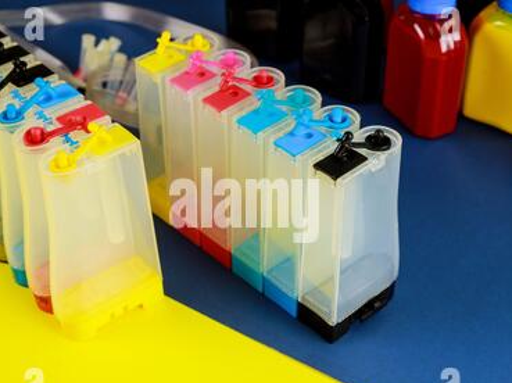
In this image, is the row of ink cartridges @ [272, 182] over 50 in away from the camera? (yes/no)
no
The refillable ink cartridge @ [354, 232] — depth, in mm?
652 mm
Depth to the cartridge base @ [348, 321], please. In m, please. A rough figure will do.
0.66 m
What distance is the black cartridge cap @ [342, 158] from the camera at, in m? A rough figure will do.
0.62 m
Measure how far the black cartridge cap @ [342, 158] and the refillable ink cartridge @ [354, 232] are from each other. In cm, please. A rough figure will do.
5 cm
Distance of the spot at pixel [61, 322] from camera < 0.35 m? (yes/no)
no
